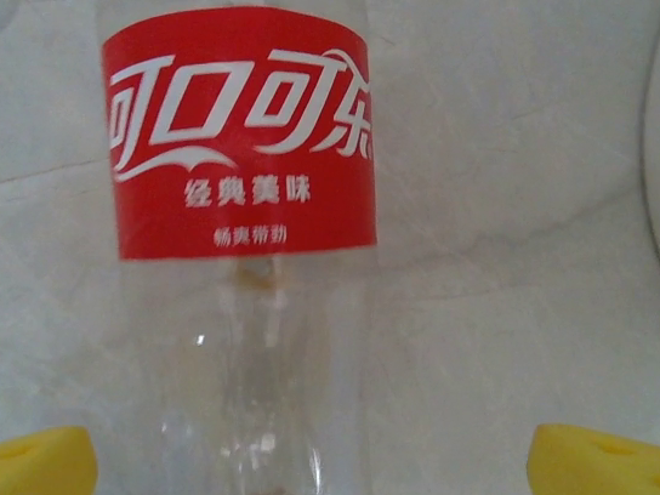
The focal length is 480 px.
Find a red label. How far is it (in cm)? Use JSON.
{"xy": [239, 136], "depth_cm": 8.5}
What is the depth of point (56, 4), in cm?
13.8
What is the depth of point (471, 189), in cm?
15.2
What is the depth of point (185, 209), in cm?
8.8
